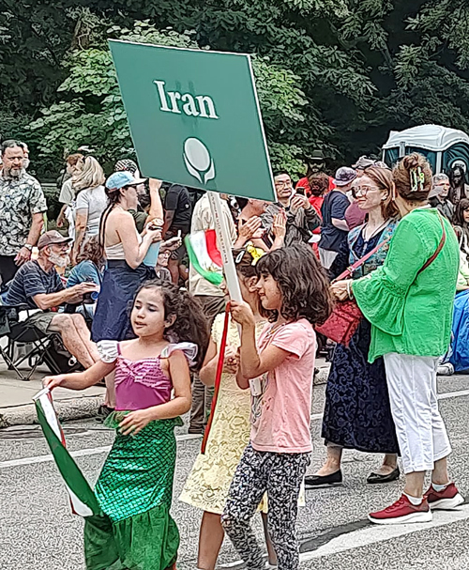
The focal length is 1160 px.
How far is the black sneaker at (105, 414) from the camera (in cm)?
916.4
